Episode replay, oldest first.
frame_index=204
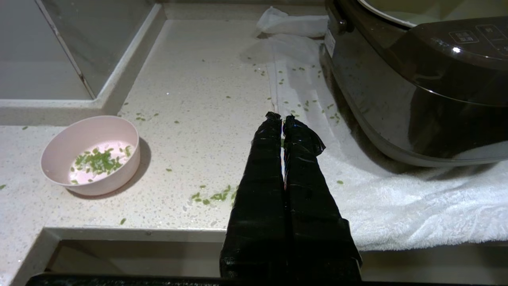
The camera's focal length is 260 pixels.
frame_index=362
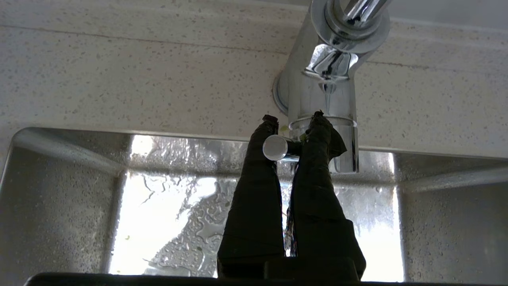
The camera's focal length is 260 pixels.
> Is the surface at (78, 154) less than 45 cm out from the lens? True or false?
True.
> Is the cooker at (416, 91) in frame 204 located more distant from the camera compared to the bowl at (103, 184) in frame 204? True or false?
False.
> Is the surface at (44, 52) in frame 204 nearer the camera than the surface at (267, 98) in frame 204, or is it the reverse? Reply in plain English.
For the surface at (44, 52) in frame 204 versus the surface at (267, 98) in frame 204, closer to the camera is the surface at (44, 52) in frame 204.
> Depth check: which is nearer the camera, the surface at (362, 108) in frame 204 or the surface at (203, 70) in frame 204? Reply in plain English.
Depth-wise, of the surface at (362, 108) in frame 204 and the surface at (203, 70) in frame 204, the nearer is the surface at (362, 108) in frame 204.
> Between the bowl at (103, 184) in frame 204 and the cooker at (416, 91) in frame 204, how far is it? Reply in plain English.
From the cooker at (416, 91) in frame 204 to the bowl at (103, 184) in frame 204 it is 37.3 cm.
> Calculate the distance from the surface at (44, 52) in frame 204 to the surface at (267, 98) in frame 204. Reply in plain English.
The segment joining the surface at (44, 52) in frame 204 and the surface at (267, 98) in frame 204 has a length of 33.5 cm.
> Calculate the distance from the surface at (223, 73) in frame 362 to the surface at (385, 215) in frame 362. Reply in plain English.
Measured point to point, the surface at (223, 73) in frame 362 and the surface at (385, 215) in frame 362 are 34.2 cm apart.
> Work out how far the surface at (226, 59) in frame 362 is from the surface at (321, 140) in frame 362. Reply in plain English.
The surface at (226, 59) in frame 362 and the surface at (321, 140) in frame 362 are 15.5 cm apart.
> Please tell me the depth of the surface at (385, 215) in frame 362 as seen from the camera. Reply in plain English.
The depth of the surface at (385, 215) in frame 362 is 41.0 cm.
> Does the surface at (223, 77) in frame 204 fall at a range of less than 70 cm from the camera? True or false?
True.
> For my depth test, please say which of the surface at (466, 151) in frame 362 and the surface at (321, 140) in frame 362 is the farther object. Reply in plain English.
Seen from the camera, of the surface at (466, 151) in frame 362 and the surface at (321, 140) in frame 362 the further one is the surface at (466, 151) in frame 362.
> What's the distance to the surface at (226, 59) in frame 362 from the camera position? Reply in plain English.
The range from the camera to the surface at (226, 59) in frame 362 is 23.1 cm.
